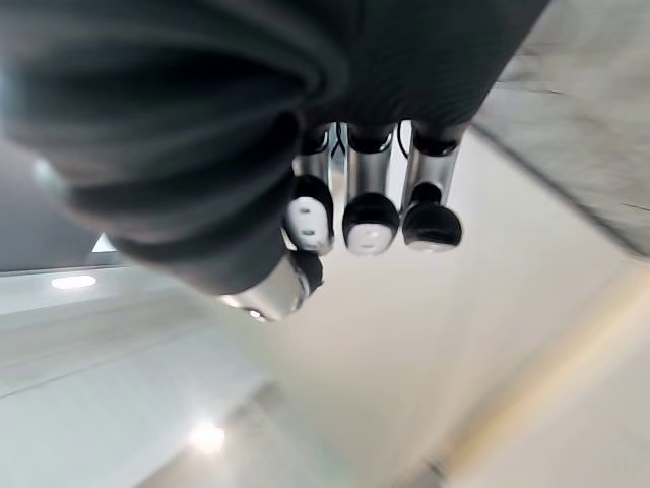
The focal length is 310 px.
Please report the distance between the lens and point (68, 389). I need it in cm. Return JSON.
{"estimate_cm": 158.0}

Find the distance between point (379, 171) and the camera. I need it in cm. Return JSON.
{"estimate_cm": 12.9}

Can you tell how far point (449, 99) is from the camera? I need it in cm. Return JSON.
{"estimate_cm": 7.9}

